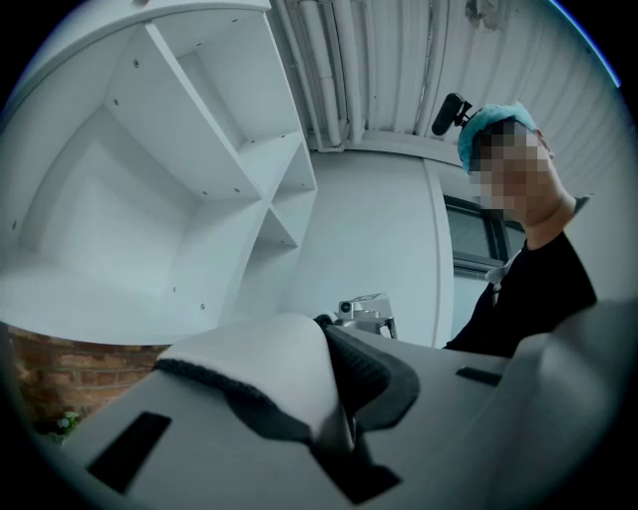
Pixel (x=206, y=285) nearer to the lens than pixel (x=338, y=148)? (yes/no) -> Yes
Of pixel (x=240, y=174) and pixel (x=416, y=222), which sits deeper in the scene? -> Pixel (x=416, y=222)
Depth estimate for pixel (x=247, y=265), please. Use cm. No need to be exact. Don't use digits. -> Fifty-nine centimetres
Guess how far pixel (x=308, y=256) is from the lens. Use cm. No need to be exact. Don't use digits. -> Ninety-one centimetres
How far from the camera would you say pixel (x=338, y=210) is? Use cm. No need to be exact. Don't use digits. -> One hundred centimetres
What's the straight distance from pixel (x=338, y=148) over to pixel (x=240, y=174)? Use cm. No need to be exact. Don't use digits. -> One hundred five centimetres
